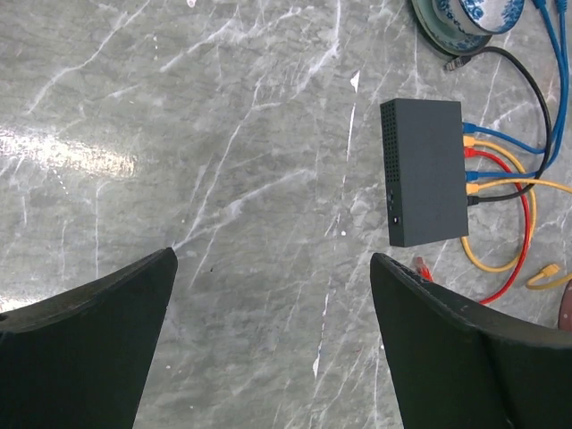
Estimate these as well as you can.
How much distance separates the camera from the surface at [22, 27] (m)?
0.25
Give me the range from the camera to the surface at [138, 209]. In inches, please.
11
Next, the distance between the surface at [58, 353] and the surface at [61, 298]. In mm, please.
20
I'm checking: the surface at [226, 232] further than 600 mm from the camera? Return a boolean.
False
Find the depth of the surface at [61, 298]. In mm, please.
90
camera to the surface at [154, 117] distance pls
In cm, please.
29
